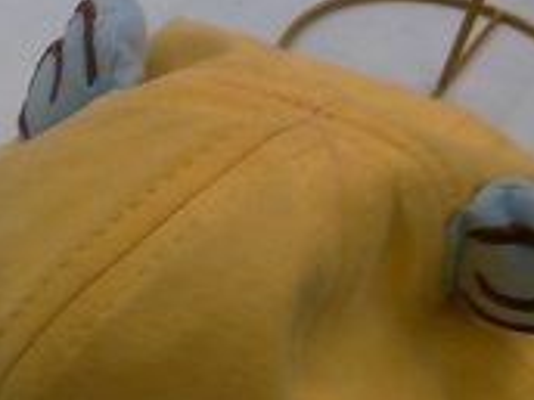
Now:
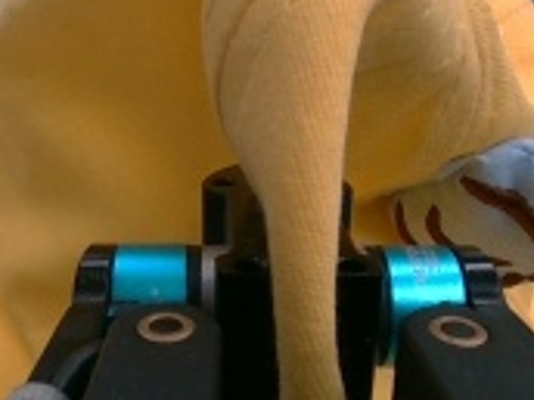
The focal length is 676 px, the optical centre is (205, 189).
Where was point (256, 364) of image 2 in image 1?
out of view
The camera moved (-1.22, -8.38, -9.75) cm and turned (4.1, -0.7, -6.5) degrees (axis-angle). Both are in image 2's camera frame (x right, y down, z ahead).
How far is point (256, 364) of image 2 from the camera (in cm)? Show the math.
In image 1: out of view, so can't triangulate
Estimated depth ≈ 8.6 cm
